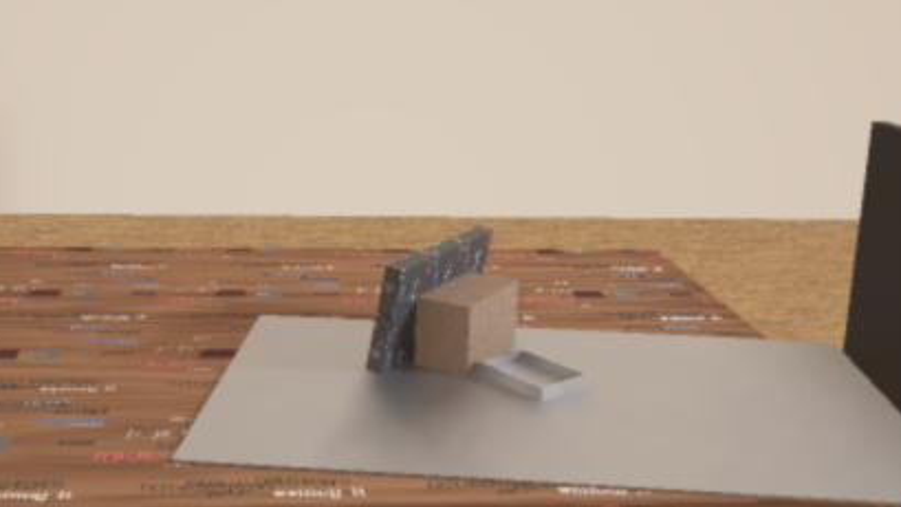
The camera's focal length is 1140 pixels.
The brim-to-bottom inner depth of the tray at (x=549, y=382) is 9 mm.
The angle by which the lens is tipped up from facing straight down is 76 degrees.
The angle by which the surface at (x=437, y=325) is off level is 90 degrees.
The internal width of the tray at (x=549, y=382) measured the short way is 50 mm.
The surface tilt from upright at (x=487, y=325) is 0 degrees.
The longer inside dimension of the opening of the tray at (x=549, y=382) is 72 mm.
